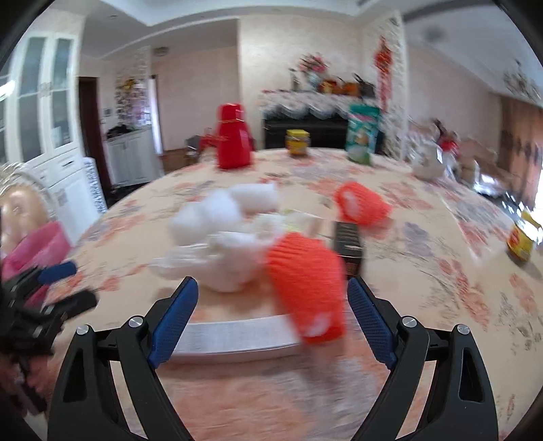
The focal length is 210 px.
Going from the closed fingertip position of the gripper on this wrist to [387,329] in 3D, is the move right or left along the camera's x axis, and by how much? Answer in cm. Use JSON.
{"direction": "right", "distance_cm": 4.6}

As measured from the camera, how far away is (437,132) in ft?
7.865

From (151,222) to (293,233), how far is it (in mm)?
331

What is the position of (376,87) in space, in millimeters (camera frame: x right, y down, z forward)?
(1380, -1820, 2098)

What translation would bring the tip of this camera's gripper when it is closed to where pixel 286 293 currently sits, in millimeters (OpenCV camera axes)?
(11, 28, 58)

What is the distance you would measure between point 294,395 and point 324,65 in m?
2.922

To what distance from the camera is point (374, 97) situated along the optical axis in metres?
2.155

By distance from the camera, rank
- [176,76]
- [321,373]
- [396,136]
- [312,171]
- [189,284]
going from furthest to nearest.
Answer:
[176,76], [396,136], [312,171], [321,373], [189,284]

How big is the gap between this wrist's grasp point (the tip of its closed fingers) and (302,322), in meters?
0.063

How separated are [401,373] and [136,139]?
11.476 feet

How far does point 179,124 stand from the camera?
3.571 metres

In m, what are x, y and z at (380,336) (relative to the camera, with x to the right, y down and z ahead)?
(0.045, 0.047, 0.070)

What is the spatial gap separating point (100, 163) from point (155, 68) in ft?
7.569

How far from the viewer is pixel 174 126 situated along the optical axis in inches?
140.61

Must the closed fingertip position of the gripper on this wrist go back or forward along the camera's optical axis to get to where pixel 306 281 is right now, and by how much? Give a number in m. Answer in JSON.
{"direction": "forward", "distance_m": 0.042}

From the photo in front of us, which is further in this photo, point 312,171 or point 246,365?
point 312,171

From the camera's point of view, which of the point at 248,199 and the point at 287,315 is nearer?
the point at 287,315

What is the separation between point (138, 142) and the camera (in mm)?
2523

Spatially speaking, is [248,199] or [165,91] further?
[165,91]

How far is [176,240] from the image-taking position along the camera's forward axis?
0.282 metres

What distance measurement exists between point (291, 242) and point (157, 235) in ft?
0.911

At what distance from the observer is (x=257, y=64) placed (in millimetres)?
2164

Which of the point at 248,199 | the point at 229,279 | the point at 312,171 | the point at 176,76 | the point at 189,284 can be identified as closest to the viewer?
the point at 189,284

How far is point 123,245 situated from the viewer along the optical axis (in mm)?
322

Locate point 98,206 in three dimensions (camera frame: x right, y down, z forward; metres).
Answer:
(-1.838, -0.191, 1.623)

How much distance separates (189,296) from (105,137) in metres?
3.758

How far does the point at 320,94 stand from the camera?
2.141 metres
